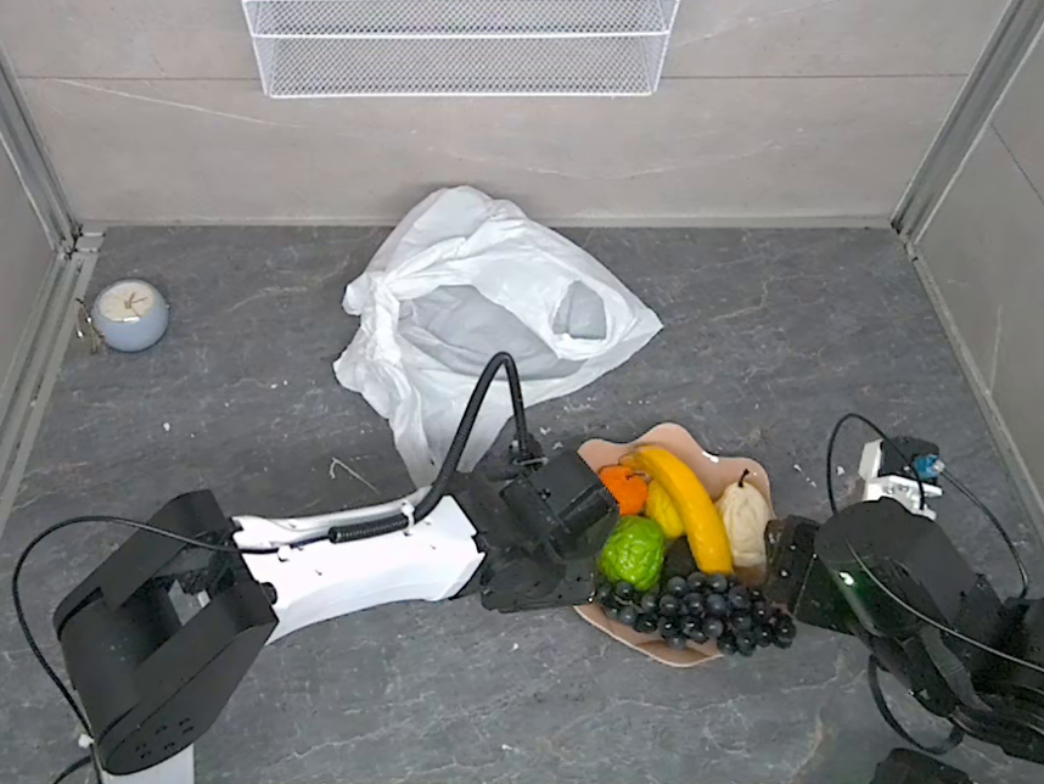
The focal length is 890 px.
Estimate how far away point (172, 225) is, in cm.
123.8
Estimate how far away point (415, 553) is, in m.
0.562
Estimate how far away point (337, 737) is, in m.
0.817
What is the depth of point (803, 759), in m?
0.804
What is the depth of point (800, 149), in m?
1.165
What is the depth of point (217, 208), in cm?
125.4
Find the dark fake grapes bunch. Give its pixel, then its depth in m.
(725, 615), 0.791 m
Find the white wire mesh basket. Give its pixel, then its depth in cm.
(607, 26), 89.6 cm
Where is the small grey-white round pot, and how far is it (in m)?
(129, 314), 1.081 m
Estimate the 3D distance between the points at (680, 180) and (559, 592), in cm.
65.0
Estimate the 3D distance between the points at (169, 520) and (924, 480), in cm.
49.4
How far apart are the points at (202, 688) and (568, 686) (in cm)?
48.5
